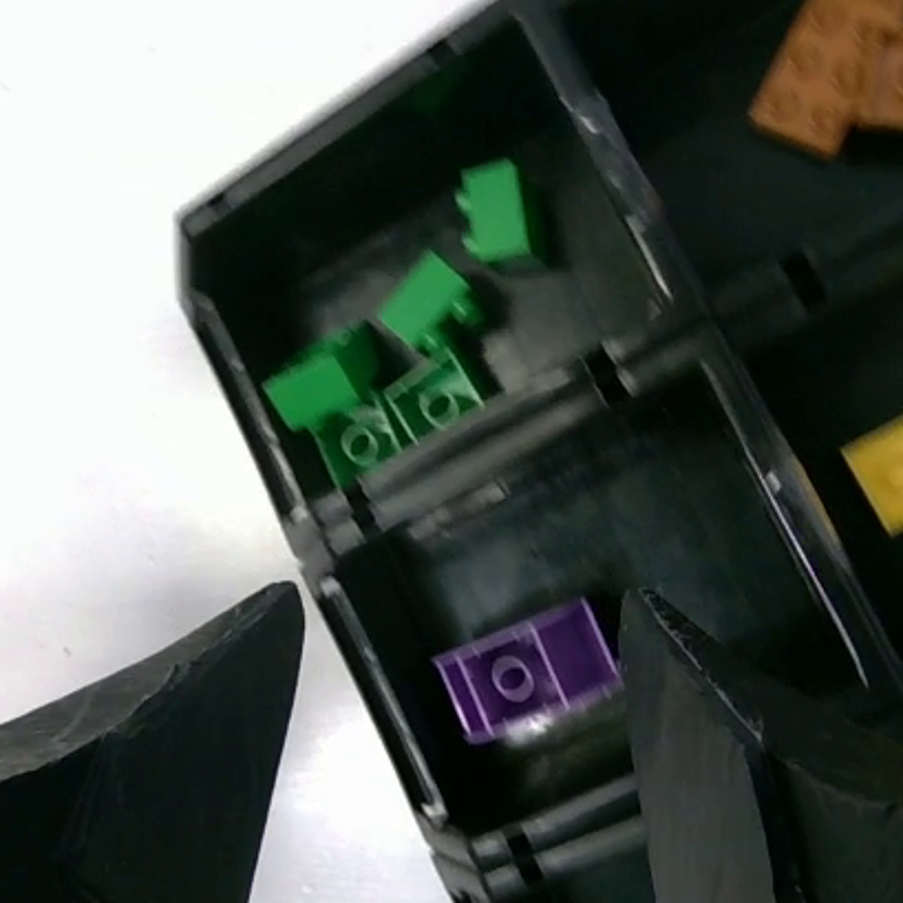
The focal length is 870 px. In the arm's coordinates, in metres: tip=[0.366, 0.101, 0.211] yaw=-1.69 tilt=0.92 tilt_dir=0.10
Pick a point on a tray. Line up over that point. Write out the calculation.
Tray: at (694, 484)
Spot straight below the gripper: (621, 557)
Gap right in the picture ≈ 0.028 m
Gap up in the picture ≈ 0.029 m
Picture right, in the arm's axes = (cos(yaw), sin(yaw)) = (cos(-1.69), sin(-1.69)) = (-0.119, -0.993)
Picture up, in the arm's axes = (-sin(yaw), cos(yaw)) = (0.993, -0.119)
Move = gap right × picture right + gap up × picture up = 0.028 × (-0.119, -0.993) + 0.029 × (0.993, -0.119) = (0.025, -0.031) m
New position = tip + move = (0.366, 0.101) + (0.025, -0.031) = (0.391, 0.070) m
Distance to move = √(0.025² + (-0.031)²) = 0.040 m
Lined up to begin with (within 0.02 m)? 0.040 ≥ 0.02, so no
